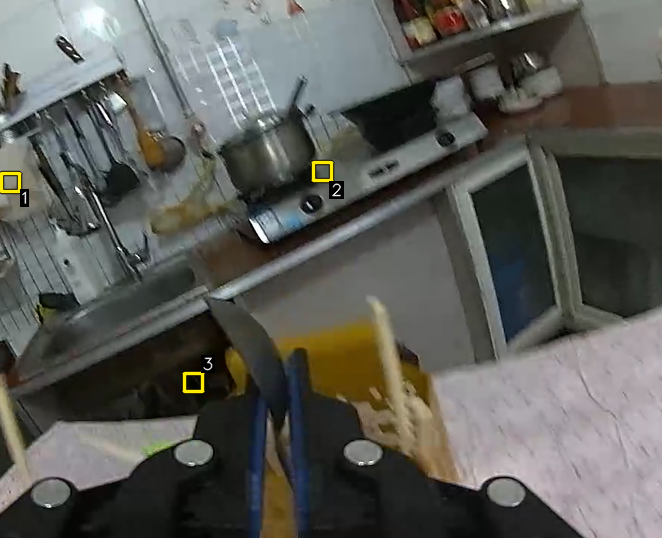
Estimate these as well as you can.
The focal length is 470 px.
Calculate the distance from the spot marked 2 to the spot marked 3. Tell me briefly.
Roughly 67.9 cm in a straight line.
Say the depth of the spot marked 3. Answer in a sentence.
The spot marked 3 sits about 121.7 cm away.
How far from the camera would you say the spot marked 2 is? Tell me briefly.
About 123.1 cm from the camera.
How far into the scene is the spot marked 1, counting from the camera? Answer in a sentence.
I'd say 107.0 cm.
